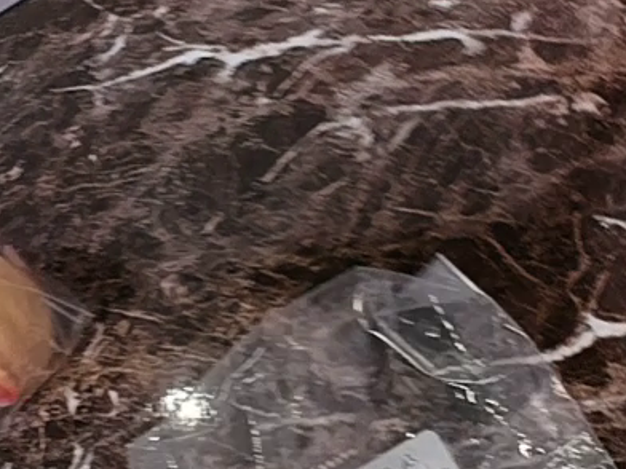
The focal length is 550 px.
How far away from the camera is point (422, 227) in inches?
9.26

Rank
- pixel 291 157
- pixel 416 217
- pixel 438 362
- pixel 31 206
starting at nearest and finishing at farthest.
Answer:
pixel 438 362 < pixel 416 217 < pixel 291 157 < pixel 31 206

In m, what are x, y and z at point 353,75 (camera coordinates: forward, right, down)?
(0.268, 0.020, -0.080)

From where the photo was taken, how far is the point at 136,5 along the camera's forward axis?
0.340 m

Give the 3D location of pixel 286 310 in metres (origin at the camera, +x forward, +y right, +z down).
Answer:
(0.245, -0.012, 0.034)

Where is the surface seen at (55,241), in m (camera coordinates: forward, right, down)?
(0.305, -0.155, 0.002)

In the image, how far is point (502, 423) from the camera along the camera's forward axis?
20.1cm

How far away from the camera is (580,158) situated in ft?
0.722

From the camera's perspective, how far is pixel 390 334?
0.744ft

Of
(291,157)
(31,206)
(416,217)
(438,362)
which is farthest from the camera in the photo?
(31,206)

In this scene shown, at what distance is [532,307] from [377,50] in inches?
5.82

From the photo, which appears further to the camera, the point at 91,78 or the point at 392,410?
the point at 91,78

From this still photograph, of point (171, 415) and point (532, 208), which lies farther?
point (171, 415)

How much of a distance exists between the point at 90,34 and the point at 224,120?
5.92 inches

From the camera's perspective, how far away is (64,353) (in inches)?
10.73

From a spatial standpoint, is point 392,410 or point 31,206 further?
point 31,206

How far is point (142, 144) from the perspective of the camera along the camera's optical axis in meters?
0.300

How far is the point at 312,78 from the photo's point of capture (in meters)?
0.275

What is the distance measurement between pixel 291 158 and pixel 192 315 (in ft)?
0.295

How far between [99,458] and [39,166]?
189 millimetres

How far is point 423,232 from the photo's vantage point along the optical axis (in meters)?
0.234

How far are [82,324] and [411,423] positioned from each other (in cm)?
18.4

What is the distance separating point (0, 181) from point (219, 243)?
19.2cm
